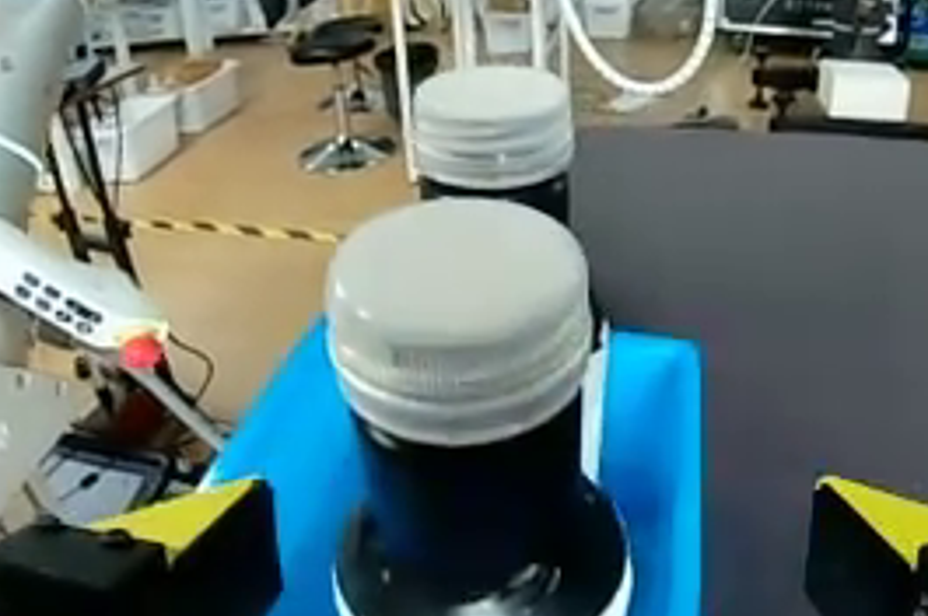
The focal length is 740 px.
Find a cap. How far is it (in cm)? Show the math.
Location: (495, 131)
Endpoints: (414, 129), (572, 129)
Span in the image = 572 - 414 = 158 px
Actual span ≈ 3.8 cm
Distance = focal length × actual span / span in the image = 740 × 3.8 / 158 = 17.8 cm
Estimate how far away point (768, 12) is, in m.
3.59
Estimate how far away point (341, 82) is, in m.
2.80
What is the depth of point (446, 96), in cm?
17.6
